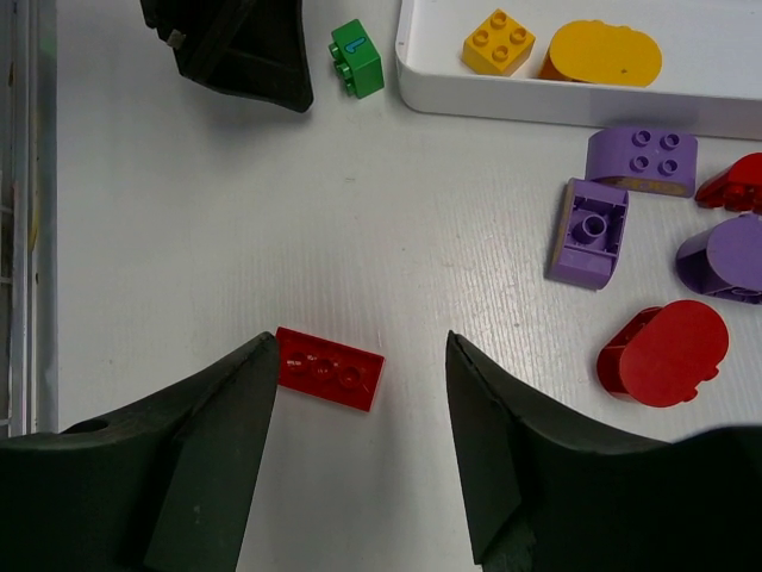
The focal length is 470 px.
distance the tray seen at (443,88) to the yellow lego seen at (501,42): 0.05 meters
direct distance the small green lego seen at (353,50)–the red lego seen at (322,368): 0.19 meters
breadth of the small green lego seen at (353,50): 0.03 meters
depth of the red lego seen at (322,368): 0.26 meters
